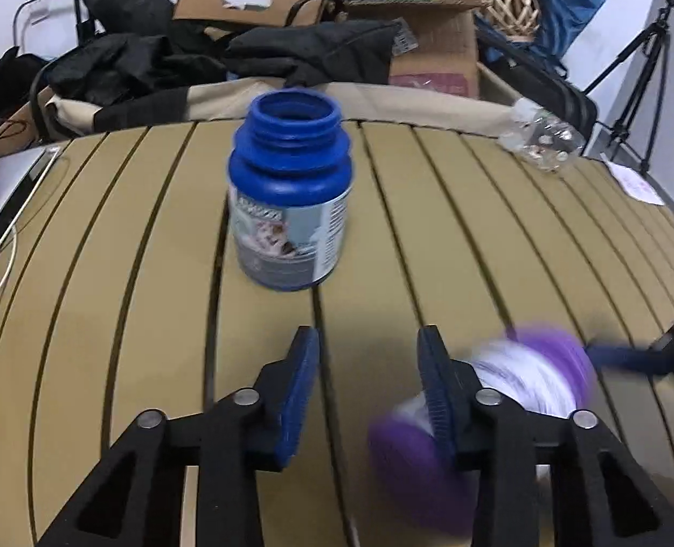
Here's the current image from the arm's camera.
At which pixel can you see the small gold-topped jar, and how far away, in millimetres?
This image doesn't seem to have a small gold-topped jar in it.
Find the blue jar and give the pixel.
[291, 191]
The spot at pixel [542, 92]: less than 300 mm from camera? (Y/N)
N
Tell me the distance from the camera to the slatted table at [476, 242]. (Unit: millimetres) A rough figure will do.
230 mm
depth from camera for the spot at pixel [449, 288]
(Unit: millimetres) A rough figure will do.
201 mm
